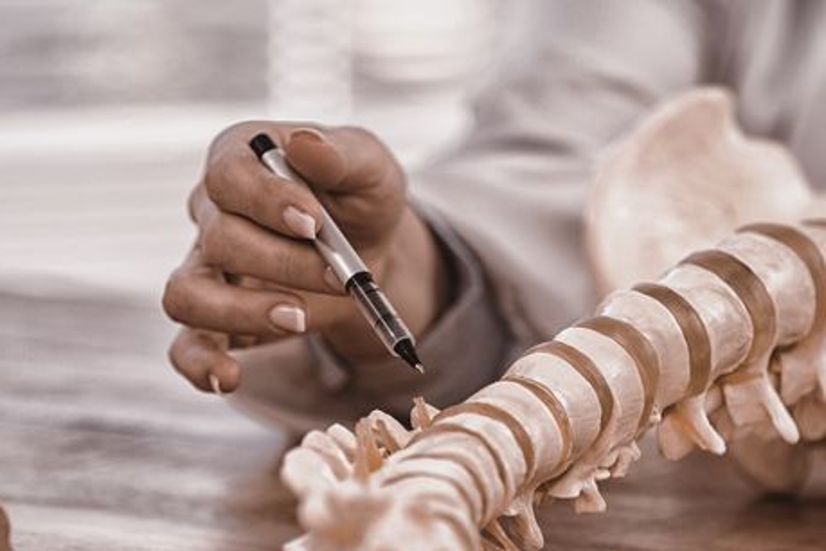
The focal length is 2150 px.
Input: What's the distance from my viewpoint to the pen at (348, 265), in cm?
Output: Somewhere near 97.5cm.
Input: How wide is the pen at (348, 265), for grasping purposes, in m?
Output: Somewhere near 0.013m.
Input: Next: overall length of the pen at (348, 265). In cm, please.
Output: I'd say 13.0cm.
